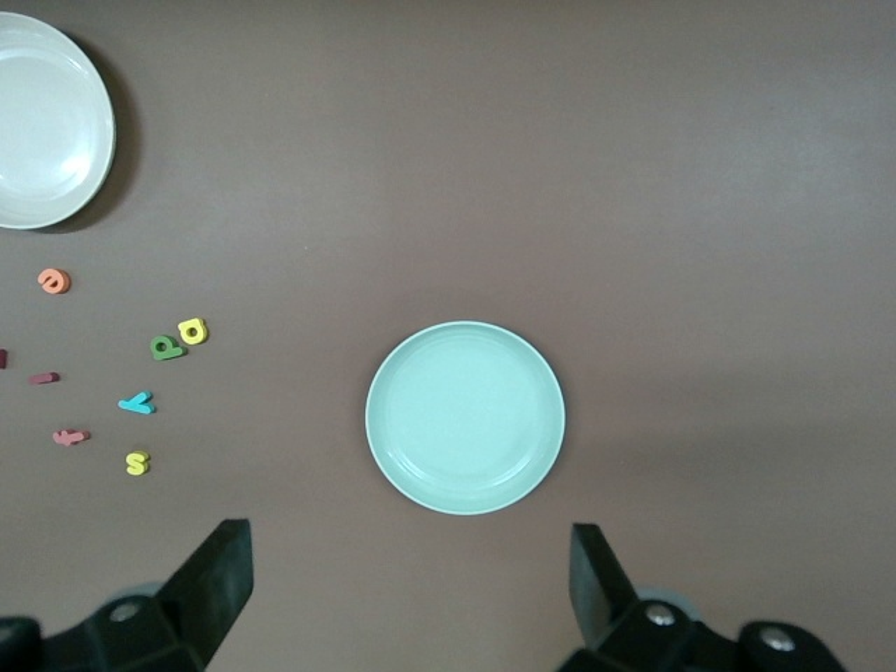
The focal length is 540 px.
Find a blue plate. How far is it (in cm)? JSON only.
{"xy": [465, 399], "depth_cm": 55.5}
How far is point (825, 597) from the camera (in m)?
0.56
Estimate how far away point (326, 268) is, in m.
0.55
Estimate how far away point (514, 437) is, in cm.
55.6
